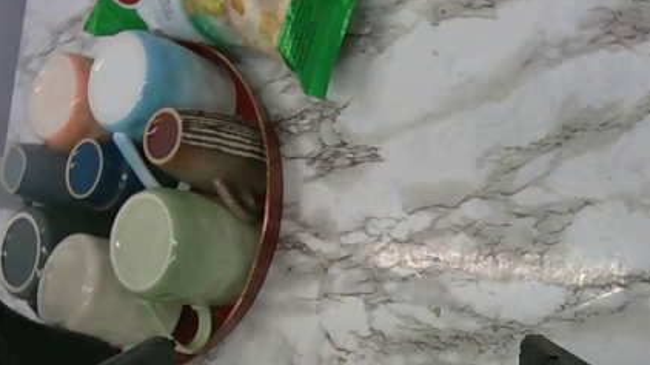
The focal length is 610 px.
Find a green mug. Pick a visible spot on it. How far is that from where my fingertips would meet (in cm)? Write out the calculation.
Where the fingertips would meet: pixel (344, 351), depth ≈ 14.9 cm
Green mug: pixel (177, 248), depth ≈ 41.8 cm
Ahead = object depth - fingertip depth = 41.8 - 14.9 = 26.9 cm
Right of the fingertips ≈ -12.6 cm
Down from the fingertips ≈ -3.5 cm
Total distance = sqrt(ahead^2 + right^2 + down^2) = sqrt(26.9^2 + (-12.6)^2 + (-3.5)^2) = 29.9 cm
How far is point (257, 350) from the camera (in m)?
0.49
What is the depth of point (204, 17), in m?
0.45
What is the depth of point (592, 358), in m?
0.35
